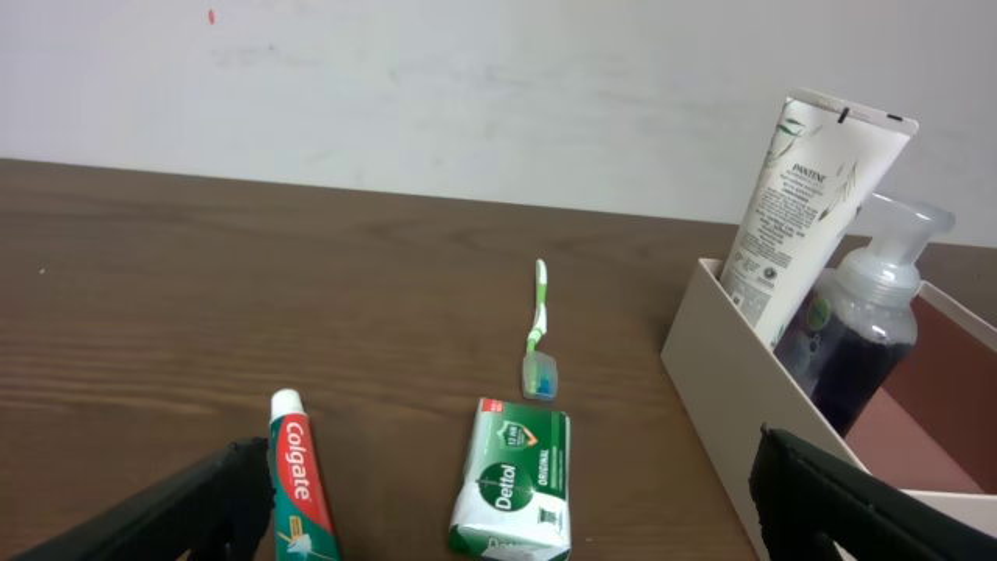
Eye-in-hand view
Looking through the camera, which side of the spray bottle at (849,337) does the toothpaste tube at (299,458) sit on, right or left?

Left

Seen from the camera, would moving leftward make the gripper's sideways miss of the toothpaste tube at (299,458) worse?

No

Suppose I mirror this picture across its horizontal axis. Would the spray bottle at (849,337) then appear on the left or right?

Right

